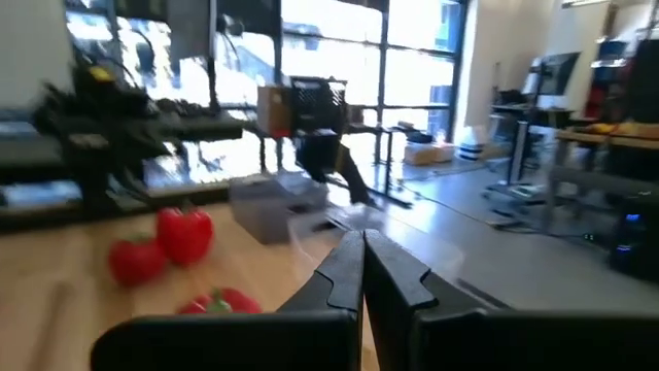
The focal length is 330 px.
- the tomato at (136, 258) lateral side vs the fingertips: Left
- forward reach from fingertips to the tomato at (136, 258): 25.8 centimeters
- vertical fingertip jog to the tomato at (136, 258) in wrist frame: Down by 17.1 centimeters
